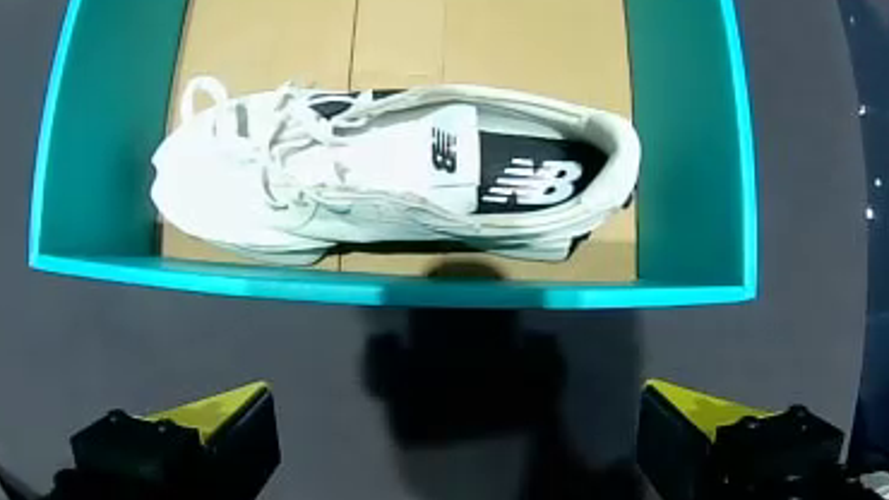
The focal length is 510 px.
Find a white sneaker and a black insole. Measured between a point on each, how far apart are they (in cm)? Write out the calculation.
White sneaker: pixel (289, 174), depth ≈ 25.5 cm
Black insole: pixel (524, 171), depth ≈ 30.6 cm
Gap across the image ≈ 12.8 cm
Depth gap = 30.6 − 25.5 = 5.1 cm
Straight-line distance = √(gap across the image² + depth gap²) = √(12.8² + 5.1²) = 13.8 cm
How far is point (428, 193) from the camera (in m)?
0.242
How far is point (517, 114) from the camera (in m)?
0.280
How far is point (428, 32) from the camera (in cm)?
36.0
